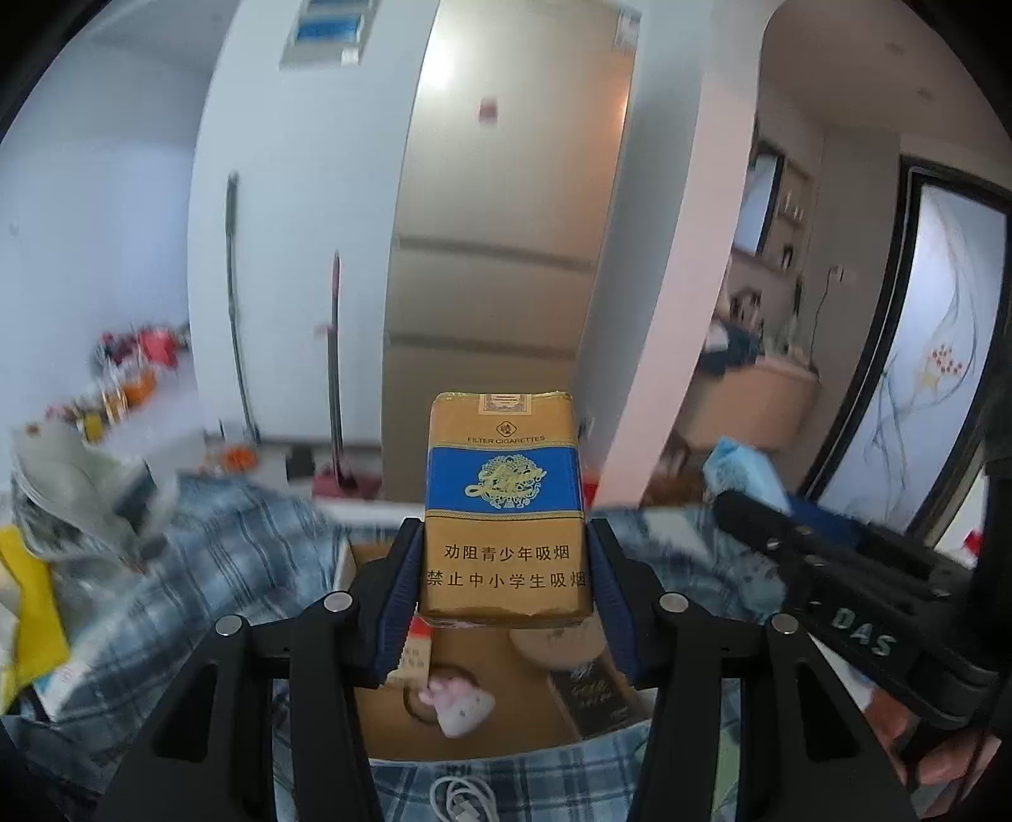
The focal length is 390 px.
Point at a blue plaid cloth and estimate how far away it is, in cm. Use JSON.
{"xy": [251, 552], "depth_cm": 28.1}
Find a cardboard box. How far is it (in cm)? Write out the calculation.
Position in the image: (504, 501)
Endpoints: (426, 510), (582, 509)
Span in the image = √((582 − 426)² + (510 − 509)²) = 156 px
Real span ≈ 4.8 cm
Distance from the camera = focal length × real span / span in the image = 390 × 4.8 / 156 = 12.0 cm
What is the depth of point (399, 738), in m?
0.197
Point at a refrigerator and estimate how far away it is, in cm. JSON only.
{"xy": [518, 118], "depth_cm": 70.0}
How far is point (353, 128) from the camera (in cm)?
99.1
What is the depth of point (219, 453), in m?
1.395
